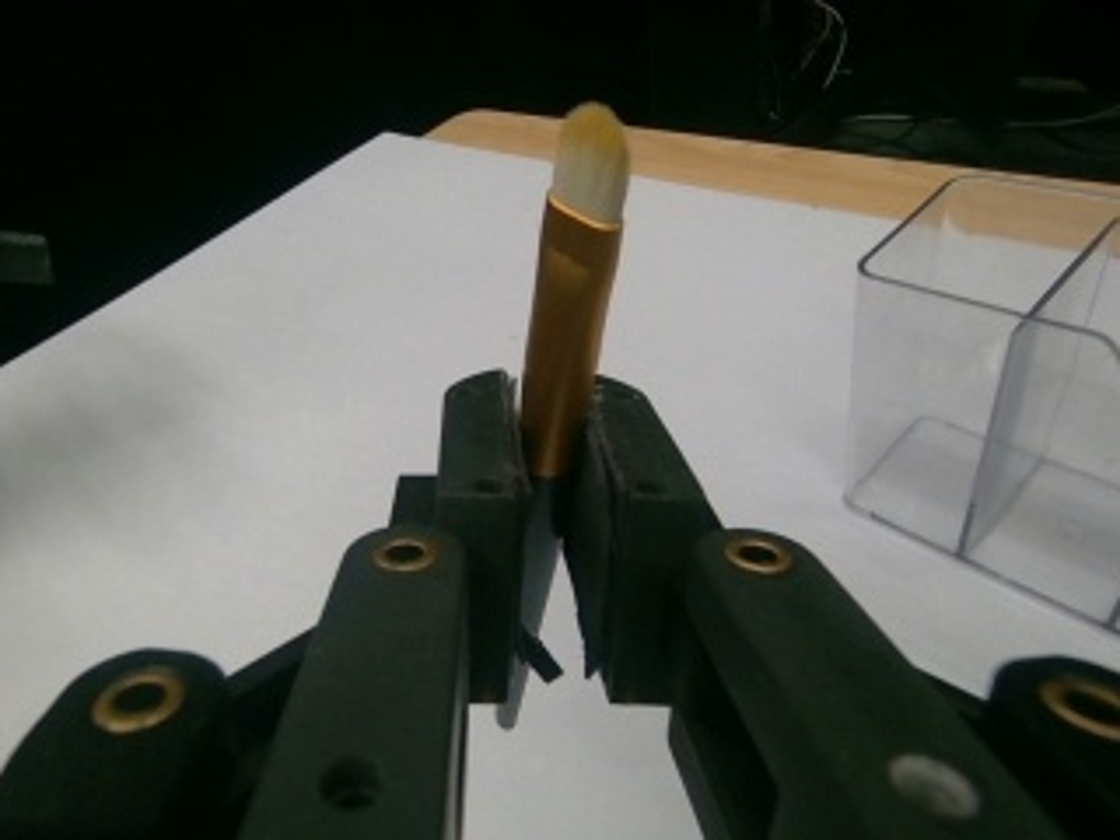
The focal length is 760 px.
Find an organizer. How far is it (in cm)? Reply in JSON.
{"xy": [1037, 362], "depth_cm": 18.6}
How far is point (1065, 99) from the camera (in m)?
1.647
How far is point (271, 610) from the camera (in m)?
0.312
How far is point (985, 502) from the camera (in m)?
0.225
